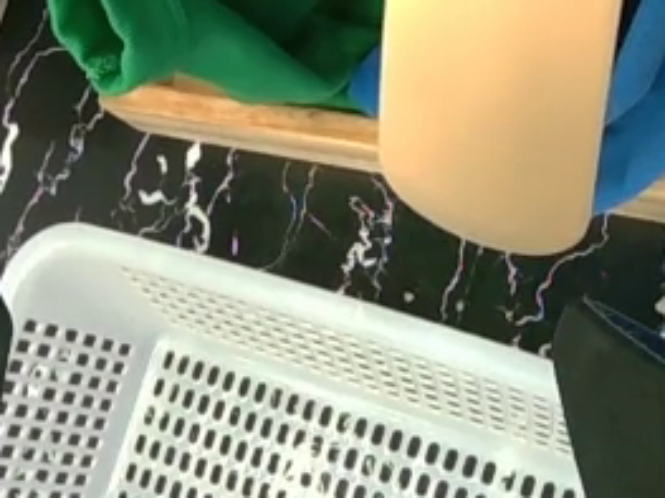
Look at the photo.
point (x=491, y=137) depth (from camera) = 10.8 centimeters.
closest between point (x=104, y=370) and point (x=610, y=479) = Point (x=610, y=479).
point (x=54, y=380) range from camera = 49.7 centimeters.
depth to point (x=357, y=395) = 50.5 centimeters.
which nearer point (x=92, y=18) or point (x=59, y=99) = Point (x=92, y=18).
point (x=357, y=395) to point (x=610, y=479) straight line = 38.1 centimeters.
